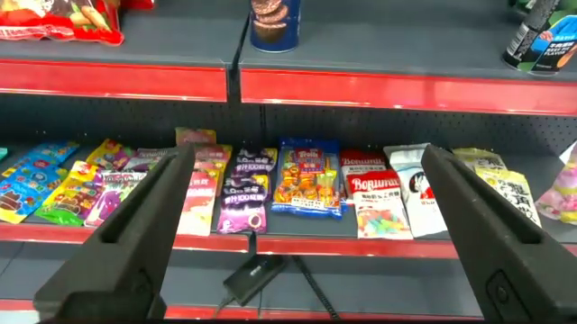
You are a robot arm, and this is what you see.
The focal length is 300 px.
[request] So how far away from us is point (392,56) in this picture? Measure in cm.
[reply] 37.9 centimeters
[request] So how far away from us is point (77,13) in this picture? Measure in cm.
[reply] 38.1 centimeters
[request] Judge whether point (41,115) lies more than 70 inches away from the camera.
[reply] no
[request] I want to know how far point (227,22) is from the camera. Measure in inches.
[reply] 17.6 inches
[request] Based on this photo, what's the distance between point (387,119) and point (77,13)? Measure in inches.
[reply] 26.6 inches
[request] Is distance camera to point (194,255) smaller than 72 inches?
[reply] yes
